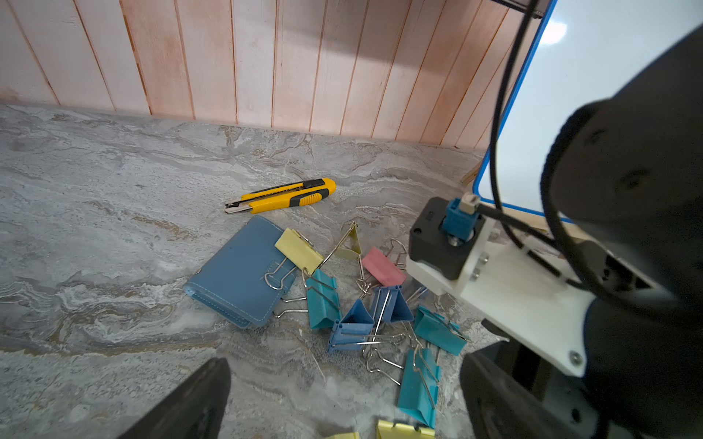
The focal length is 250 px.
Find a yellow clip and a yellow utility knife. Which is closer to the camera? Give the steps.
Yellow clip: pixel (298, 248), depth ~ 26.1 cm
Yellow utility knife: pixel (281, 195), depth ~ 32.1 cm
Depths: 26.1 < 32.1
Closer to the camera: yellow clip
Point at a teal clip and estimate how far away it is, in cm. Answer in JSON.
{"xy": [418, 384], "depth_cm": 21.5}
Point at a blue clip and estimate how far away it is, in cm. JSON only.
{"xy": [352, 326], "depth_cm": 20.2}
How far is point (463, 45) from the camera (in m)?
0.487
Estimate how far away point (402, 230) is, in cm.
36.2
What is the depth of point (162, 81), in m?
0.397
